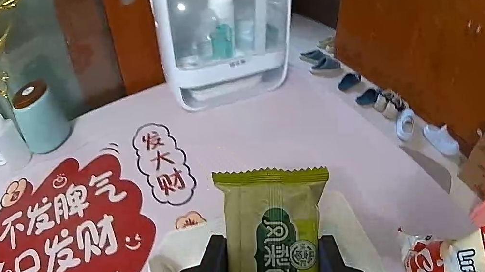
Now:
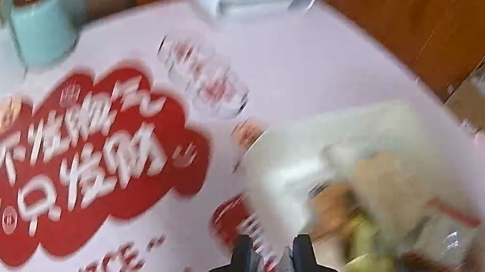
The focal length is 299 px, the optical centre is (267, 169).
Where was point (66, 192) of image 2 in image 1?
[47, 263]
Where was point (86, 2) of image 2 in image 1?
[83, 93]
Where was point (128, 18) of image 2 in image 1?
[116, 106]
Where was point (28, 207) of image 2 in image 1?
[21, 269]
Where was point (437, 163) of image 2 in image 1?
[369, 254]
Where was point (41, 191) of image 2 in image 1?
[31, 258]
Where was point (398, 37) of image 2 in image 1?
[422, 84]
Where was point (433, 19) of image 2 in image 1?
[453, 59]
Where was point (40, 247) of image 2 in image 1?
out of view
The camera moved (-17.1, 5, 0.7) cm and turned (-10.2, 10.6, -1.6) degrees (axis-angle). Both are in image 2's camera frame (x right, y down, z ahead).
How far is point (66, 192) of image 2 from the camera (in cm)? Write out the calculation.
Same point in image 1: (47, 263)
Lens distortion: too large to triangulate
Estimated depth ≈ 30.4 cm
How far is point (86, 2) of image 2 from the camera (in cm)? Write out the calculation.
Same point in image 1: (83, 93)
Lens distortion: too large to triangulate
Estimated depth ≈ 47.7 cm
